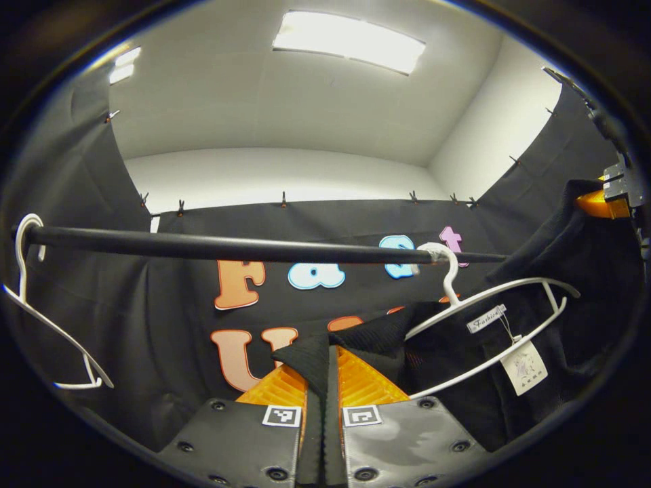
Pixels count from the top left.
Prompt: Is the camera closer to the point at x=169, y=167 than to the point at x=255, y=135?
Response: Yes.

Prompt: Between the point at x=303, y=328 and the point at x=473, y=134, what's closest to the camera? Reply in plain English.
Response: Should be the point at x=303, y=328.

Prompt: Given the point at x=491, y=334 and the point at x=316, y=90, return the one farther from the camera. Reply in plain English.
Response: The point at x=316, y=90 lies farther out.

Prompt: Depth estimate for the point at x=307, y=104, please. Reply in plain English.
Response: Depth: 1.45 m.

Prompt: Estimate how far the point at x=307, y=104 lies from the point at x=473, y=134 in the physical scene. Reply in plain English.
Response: About 1.67 m apart.

